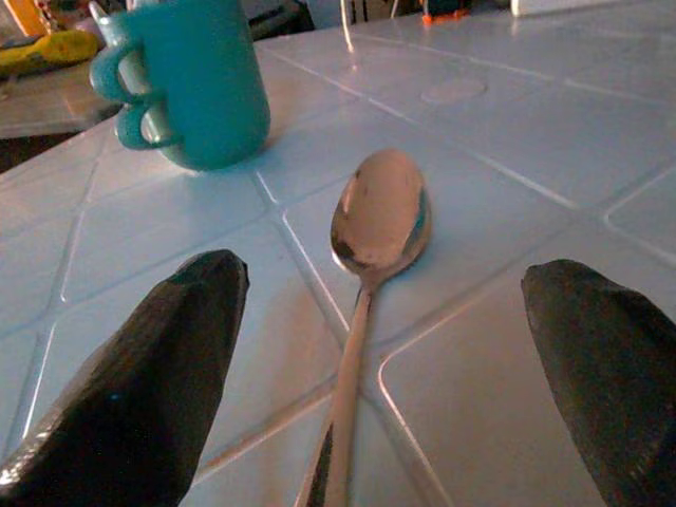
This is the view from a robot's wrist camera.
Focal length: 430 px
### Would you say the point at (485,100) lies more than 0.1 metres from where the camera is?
Yes.

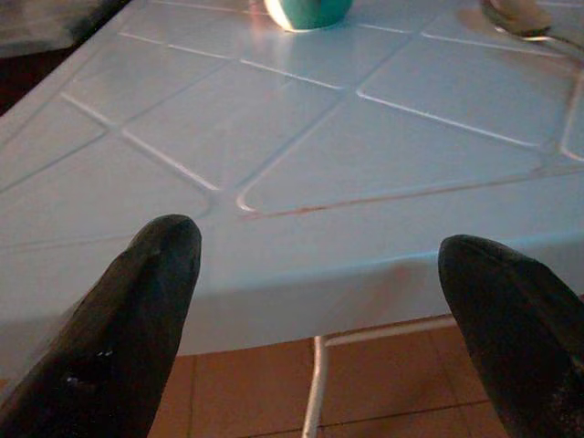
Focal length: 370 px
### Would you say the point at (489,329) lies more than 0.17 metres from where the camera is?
No.

